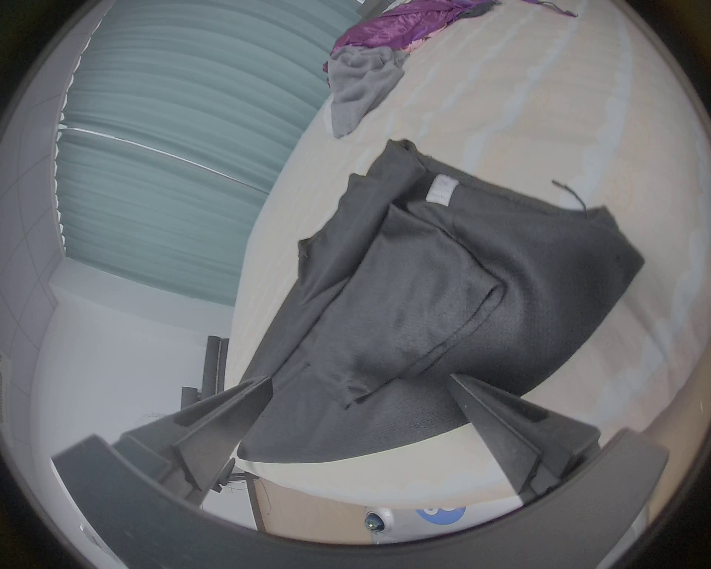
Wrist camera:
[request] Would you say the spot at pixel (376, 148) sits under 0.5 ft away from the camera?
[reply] No
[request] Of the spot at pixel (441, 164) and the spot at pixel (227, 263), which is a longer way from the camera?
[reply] The spot at pixel (227, 263)
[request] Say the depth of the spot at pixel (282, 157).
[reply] Approx. 4 ft
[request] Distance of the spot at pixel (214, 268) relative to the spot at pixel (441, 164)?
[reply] Approx. 8 ft
